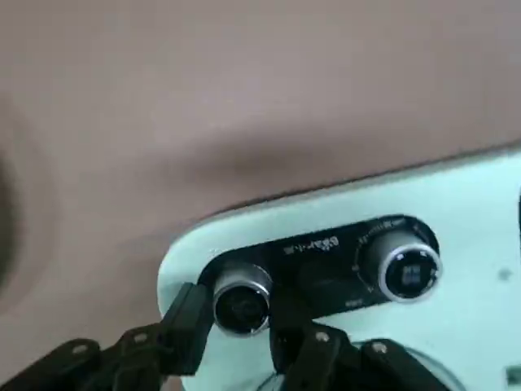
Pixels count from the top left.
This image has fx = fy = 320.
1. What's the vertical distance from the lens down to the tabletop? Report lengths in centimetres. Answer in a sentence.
It's 21.1 centimetres up.
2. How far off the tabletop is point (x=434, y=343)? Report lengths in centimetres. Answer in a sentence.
It's 4.9 centimetres up.
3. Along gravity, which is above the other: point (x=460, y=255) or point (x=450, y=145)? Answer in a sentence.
Point (x=460, y=255) is higher.
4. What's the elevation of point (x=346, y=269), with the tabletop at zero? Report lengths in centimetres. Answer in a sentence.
Its height is 5.0 centimetres.
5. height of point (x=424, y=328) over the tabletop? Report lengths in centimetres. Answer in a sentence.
Its height is 4.9 centimetres.
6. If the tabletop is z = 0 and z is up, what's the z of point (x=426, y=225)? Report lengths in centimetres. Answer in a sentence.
It's 5.0 centimetres up.
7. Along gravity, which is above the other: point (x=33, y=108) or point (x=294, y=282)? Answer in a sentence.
Point (x=294, y=282) is higher.
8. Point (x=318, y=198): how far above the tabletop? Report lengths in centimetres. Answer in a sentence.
It's 4.8 centimetres up.
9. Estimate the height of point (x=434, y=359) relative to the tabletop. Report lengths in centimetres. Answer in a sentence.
Its height is 4.9 centimetres.
